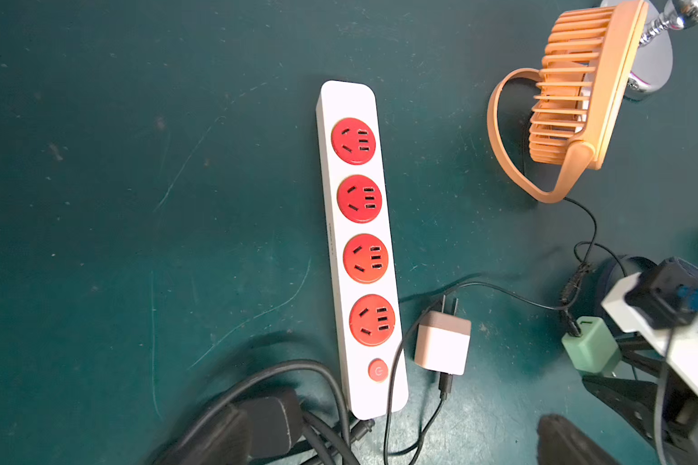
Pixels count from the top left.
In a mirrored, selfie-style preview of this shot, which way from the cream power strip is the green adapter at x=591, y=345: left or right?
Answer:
Left.
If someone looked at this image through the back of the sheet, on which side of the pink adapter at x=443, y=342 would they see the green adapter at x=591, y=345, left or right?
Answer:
Left.
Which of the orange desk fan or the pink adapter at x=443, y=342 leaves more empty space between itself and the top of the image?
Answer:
The pink adapter.
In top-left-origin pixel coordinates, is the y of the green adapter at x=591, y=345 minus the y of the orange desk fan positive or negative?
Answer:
Positive.
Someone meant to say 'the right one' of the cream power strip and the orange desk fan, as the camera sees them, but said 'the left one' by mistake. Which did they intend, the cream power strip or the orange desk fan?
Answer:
The orange desk fan.
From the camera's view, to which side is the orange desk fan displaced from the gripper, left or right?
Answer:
Right.
